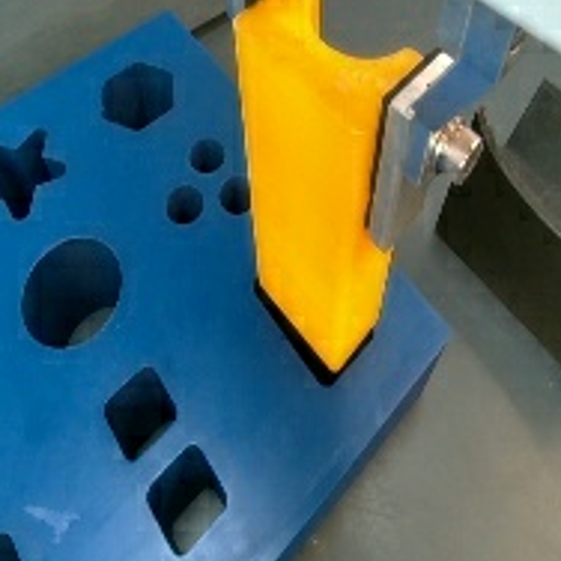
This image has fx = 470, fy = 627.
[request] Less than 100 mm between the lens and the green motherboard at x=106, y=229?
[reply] I'd need a view that shows the green motherboard, and this one doesn't.
